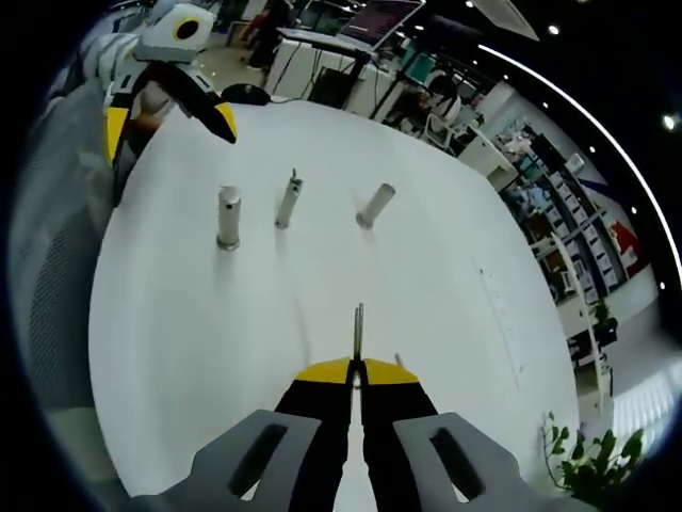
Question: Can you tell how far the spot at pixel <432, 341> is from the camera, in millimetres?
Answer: 255 millimetres, roughly.

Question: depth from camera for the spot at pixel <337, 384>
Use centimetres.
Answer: Somewhere near 7.9 centimetres.

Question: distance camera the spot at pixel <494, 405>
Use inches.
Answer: The spot at pixel <494, 405> sits about 9.7 inches away.

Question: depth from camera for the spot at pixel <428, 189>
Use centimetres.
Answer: Approximately 46.5 centimetres.

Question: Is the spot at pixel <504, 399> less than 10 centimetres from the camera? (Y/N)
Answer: N.

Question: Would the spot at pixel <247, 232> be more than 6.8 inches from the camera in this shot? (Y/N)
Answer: Y.

